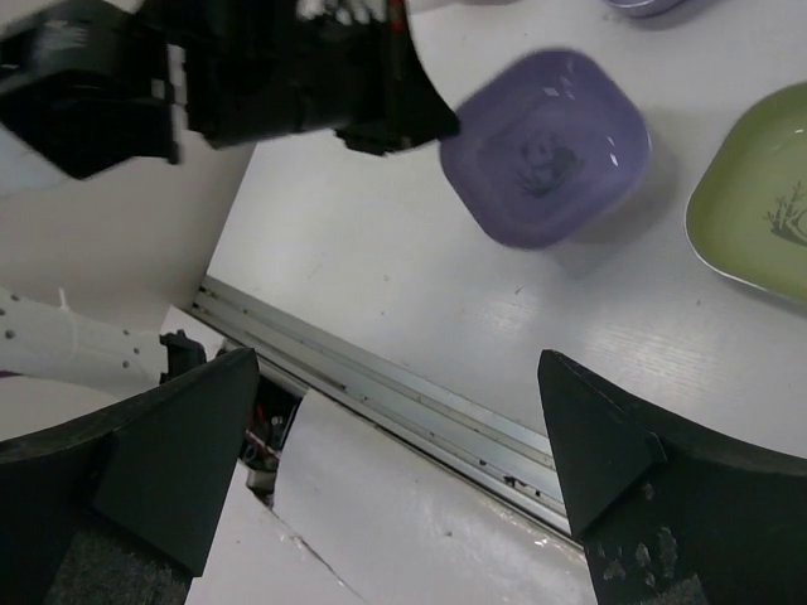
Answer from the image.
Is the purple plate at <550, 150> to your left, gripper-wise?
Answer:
no
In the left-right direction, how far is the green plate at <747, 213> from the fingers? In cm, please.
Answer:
24.2 centimeters to the right
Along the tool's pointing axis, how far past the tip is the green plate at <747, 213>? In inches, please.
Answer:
7.6 inches
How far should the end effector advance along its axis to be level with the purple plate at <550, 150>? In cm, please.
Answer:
27.9 centimeters
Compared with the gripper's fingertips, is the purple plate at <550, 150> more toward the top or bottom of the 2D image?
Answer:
top
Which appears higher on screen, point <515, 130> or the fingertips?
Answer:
point <515, 130>
